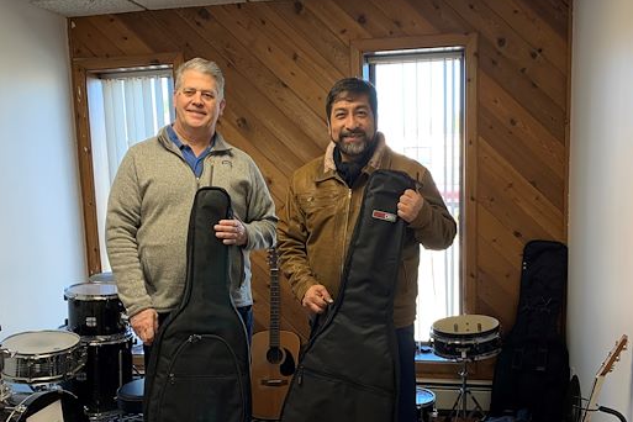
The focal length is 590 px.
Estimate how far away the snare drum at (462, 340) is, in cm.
269.7
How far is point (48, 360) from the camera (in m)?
2.25
